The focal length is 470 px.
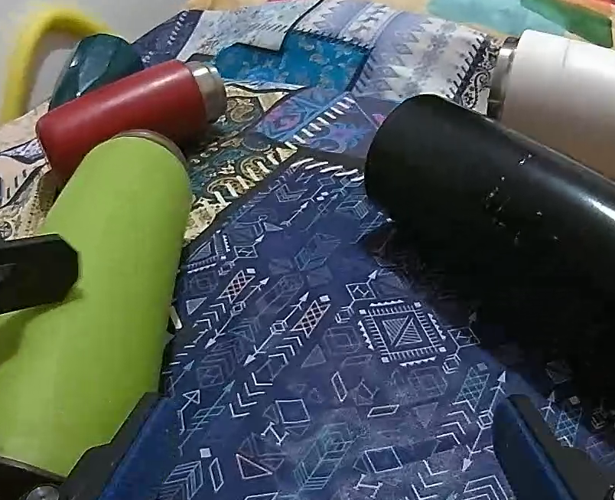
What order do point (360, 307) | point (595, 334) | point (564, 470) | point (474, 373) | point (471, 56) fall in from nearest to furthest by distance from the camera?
1. point (564, 470)
2. point (595, 334)
3. point (474, 373)
4. point (360, 307)
5. point (471, 56)

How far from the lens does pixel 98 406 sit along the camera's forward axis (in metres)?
0.105

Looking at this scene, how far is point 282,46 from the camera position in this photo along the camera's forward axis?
0.557 meters

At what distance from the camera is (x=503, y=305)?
178mm

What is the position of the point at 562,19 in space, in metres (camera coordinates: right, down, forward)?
(0.343, -0.324, 0.526)

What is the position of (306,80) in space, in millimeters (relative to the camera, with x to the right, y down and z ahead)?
(-3, -199, 534)

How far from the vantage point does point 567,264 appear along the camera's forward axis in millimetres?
136

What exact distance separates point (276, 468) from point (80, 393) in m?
0.067

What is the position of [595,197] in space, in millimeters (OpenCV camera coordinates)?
(95, -19, 136)

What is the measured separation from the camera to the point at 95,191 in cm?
16.4

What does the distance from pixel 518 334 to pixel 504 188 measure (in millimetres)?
59

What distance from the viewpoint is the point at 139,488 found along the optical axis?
0.083 metres

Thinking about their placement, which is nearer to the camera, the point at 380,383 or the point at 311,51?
the point at 380,383

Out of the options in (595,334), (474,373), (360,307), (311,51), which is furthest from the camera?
(311,51)

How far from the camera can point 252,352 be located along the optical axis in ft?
0.576

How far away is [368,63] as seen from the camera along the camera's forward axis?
505 millimetres

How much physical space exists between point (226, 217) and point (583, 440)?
19.3cm

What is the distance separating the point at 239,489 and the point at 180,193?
12.0 cm

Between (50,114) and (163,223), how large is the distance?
0.508 ft

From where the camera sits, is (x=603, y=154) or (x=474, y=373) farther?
(x=603, y=154)

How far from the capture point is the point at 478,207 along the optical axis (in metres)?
0.160

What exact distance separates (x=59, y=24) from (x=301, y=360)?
54.81 inches
